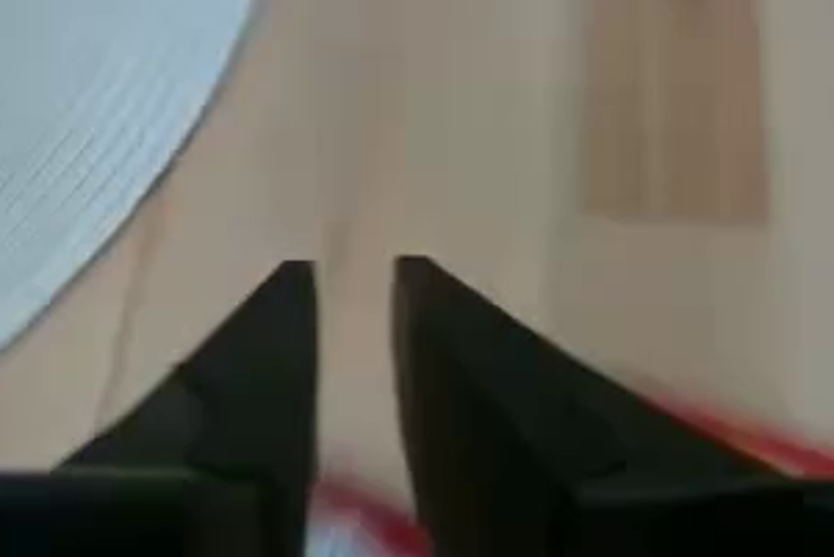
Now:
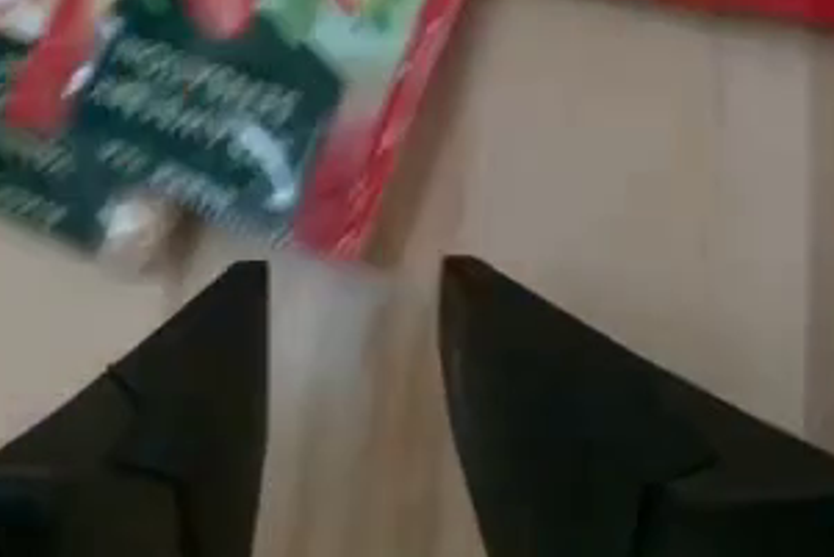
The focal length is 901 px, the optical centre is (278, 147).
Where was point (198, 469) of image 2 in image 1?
on the gripper
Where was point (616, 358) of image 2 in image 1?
on the gripper
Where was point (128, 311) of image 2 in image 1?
out of view
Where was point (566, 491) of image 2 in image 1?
on the gripper
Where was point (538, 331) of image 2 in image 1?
on the gripper
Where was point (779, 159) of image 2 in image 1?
out of view
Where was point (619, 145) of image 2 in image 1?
out of view
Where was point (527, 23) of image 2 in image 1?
out of view
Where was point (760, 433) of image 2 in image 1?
on the gripper
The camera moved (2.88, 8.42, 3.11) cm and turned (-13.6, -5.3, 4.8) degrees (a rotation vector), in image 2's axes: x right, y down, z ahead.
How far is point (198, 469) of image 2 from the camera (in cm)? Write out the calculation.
In image 1: it moves with the camera, so can't triangulate
Estimated depth: about 6.3 cm
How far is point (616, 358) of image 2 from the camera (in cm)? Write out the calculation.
In image 1: it moves with the camera, so can't triangulate
Estimated depth: about 7.7 cm
